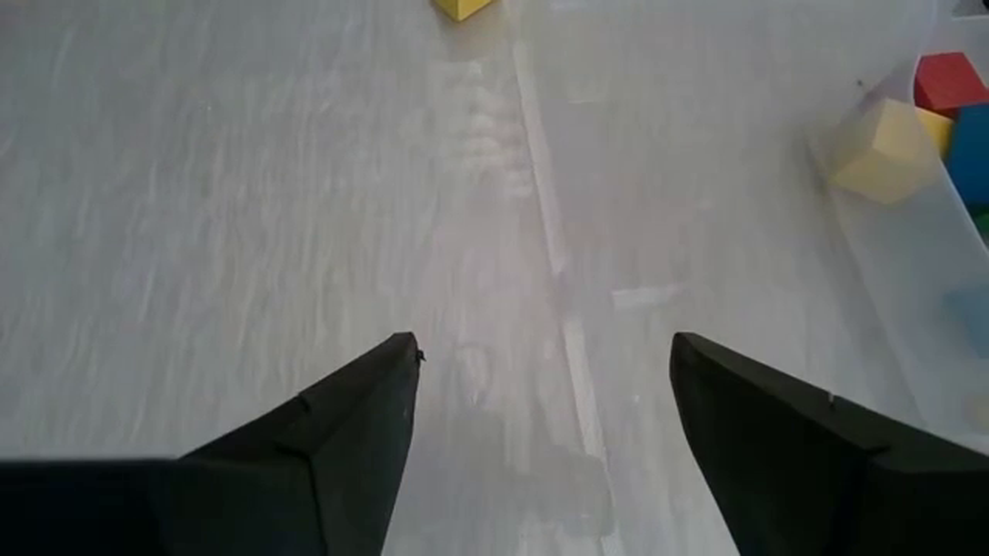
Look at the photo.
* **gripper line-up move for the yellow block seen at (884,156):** 6.2 inches to the right; 1.2 inches up
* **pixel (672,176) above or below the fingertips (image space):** above
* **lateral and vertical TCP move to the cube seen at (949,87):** 7.6 inches to the right; 2.3 inches up
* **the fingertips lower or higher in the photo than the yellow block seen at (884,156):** lower
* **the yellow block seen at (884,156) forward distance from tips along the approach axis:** 4.9 inches
